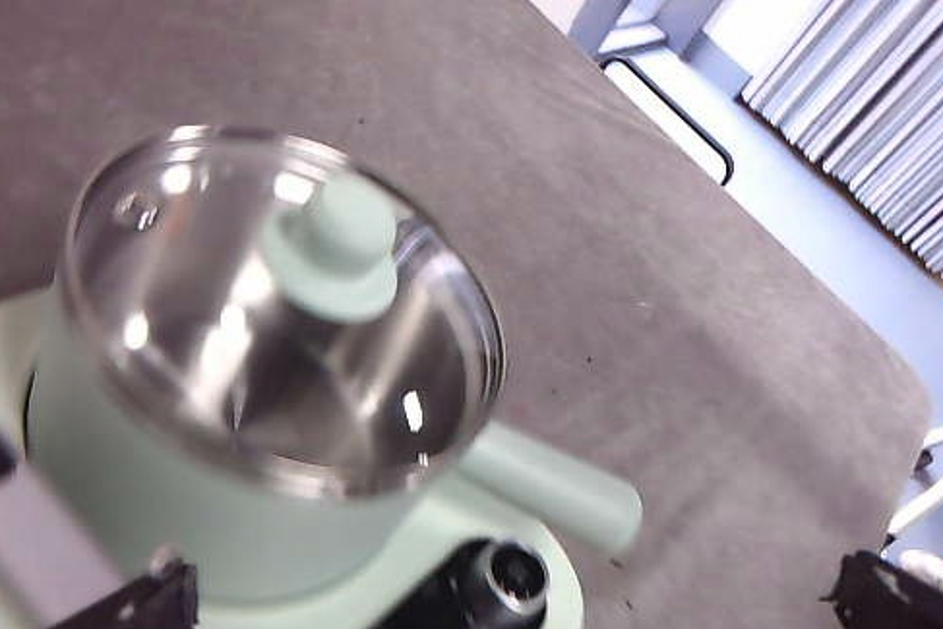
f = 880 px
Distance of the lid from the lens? about 28.9 cm
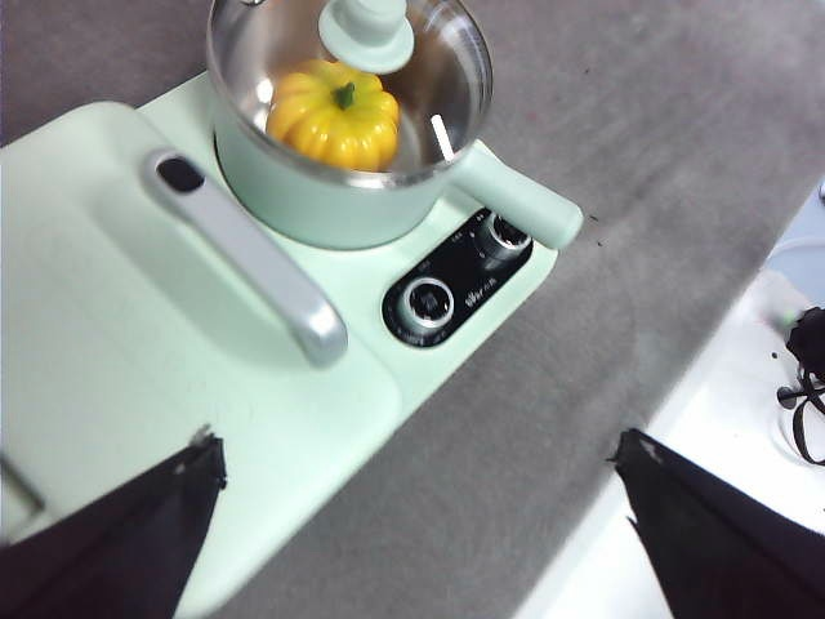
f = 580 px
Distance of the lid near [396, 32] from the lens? about 29.6 cm
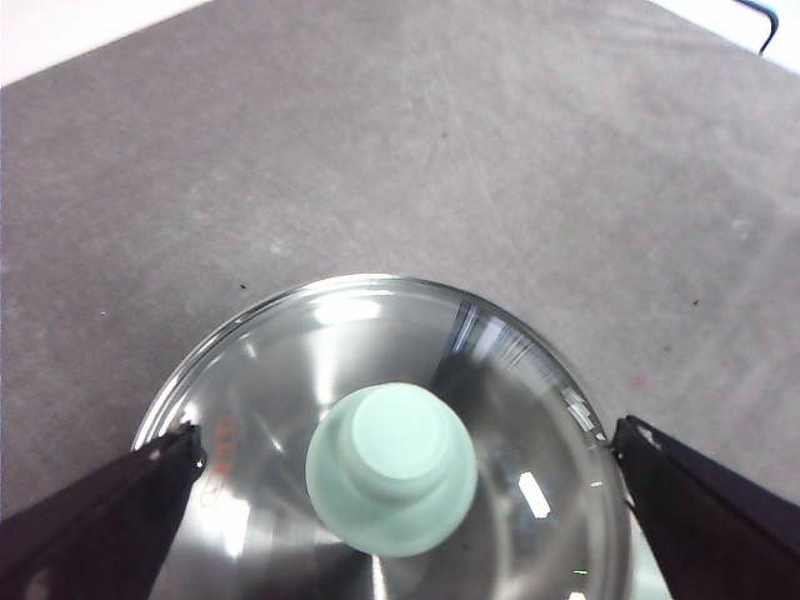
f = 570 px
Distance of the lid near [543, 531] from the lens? about 19.1 cm
